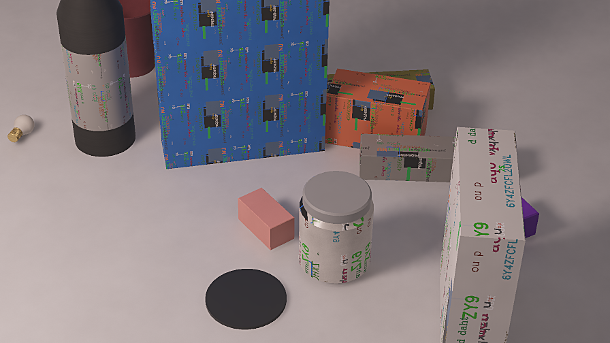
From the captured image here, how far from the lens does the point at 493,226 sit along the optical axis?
1014 mm

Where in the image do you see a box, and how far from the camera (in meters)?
(481, 238), 1.004 meters

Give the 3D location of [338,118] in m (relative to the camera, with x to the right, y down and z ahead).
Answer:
(0.042, -0.065, 1.393)

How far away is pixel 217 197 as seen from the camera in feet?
4.391

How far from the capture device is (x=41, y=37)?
1.605 metres

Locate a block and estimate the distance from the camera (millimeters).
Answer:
(266,218), 1260 millimeters

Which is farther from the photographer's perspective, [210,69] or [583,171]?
[583,171]

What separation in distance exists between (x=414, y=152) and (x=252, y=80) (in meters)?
0.211

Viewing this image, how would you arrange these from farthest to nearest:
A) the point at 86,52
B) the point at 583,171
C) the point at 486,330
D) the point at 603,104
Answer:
the point at 603,104
the point at 583,171
the point at 86,52
the point at 486,330

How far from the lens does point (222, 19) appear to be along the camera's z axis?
1261 mm

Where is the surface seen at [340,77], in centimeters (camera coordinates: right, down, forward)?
(4.4, -11.7, 140.6)

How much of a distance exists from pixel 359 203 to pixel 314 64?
22.1cm

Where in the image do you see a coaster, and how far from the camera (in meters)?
(246,299), 1.204 meters

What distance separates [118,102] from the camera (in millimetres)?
1357

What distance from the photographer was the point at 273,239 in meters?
1.261

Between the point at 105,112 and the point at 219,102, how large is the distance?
141mm

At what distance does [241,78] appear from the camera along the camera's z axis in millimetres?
1316

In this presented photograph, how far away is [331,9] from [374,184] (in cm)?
40.6

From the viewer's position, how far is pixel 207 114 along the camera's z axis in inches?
52.70

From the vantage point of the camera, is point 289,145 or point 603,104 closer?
point 289,145
